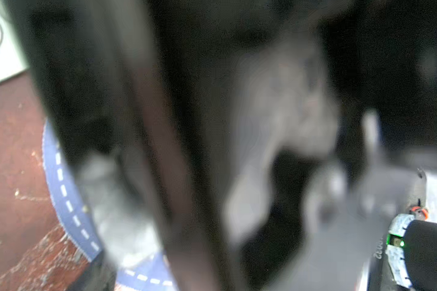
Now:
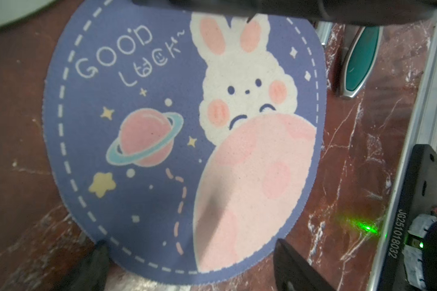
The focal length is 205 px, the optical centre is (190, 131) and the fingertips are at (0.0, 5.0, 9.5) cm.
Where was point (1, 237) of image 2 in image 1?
[5, 259]
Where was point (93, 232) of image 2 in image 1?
[86, 249]
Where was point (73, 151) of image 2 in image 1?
[68, 176]
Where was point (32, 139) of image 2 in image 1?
[32, 170]
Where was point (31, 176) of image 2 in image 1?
[31, 203]
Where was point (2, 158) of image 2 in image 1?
[6, 189]
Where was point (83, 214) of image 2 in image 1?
[78, 232]
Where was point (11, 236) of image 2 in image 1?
[13, 258]
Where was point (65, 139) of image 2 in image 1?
[61, 165]
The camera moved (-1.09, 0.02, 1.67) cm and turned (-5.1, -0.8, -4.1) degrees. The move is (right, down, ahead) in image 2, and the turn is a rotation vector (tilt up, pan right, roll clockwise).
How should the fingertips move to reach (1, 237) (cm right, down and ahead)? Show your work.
In image 1: (5, 259)
Lens distortion: small, but non-square pixels can throw off triangulation
Estimated depth ≈ 8.3 cm
Right of the camera ≈ -7.7 cm
Down from the camera ≈ 4.0 cm
From the fingertips = (right, down, depth) − fingertips = (-7.7, 4.0, 8.3) − (0.0, 5.0, 9.5) = (-7.7, -1.0, -1.2) cm
Between the fingers? no
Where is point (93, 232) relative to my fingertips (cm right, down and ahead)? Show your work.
In image 1: (86, 249)
Lens distortion: small, but non-square pixels can throw off triangulation
Estimated depth ≈ 9.5 cm
Right of the camera ≈ -4.5 cm
Down from the camera ≈ 4.4 cm
From the fingertips = (right, down, depth) − fingertips = (-4.5, 4.4, 9.5) − (0.0, 5.0, 9.5) = (-4.5, -0.6, 0.0) cm
Between the fingers? maybe
